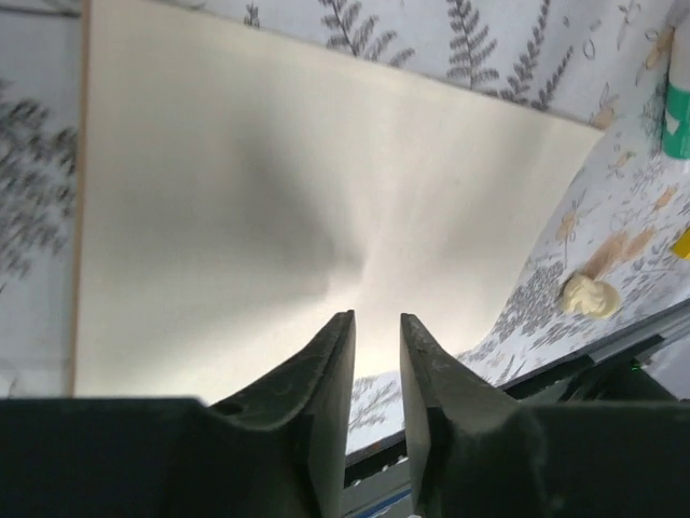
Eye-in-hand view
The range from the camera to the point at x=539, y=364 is three hundred forty-seven millimetres.
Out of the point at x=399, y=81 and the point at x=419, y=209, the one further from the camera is the point at x=419, y=209.
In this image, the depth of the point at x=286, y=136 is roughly one hundred sixteen millimetres.
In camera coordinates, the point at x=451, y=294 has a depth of two hundred seven millimetres.
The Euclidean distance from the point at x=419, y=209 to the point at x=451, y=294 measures sixty-two millimetres.
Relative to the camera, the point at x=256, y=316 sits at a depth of one hundred fifty-one millimetres.
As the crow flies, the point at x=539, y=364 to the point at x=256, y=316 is two hundred seventy-three millimetres.
